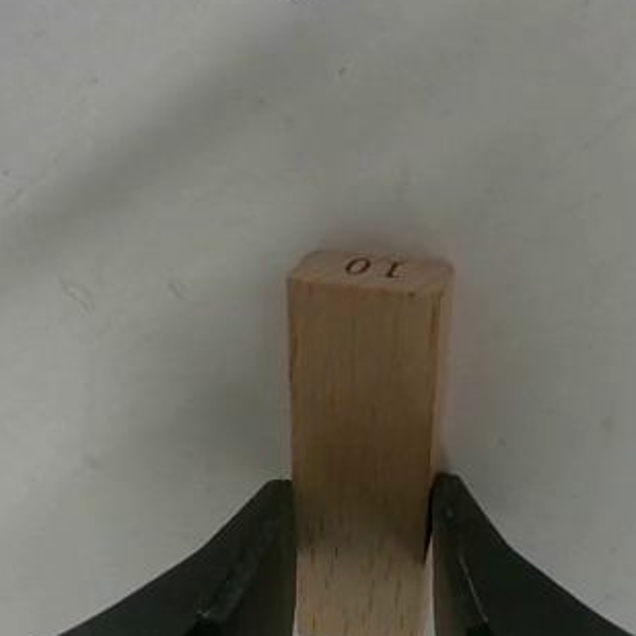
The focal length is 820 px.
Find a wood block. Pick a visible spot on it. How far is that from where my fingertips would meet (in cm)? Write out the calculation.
Where the fingertips would meet: pixel (366, 494), depth ≈ 14.9 cm
Wood block: pixel (371, 315), depth ≈ 12.2 cm
Ahead = object depth − fingertip depth = 12.2 − 14.9 = -2.7 cm
Right of the fingertips ≈ 0.2 cm
Down from the fingertips ≈ -3.0 cm
Distance = √(ahead² + right² + down²) = √((-2.7)² + 0.2² + (-3.0)²) = 4.0 cm
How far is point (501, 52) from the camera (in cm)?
11.5
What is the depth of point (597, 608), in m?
0.158
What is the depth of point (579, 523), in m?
0.149
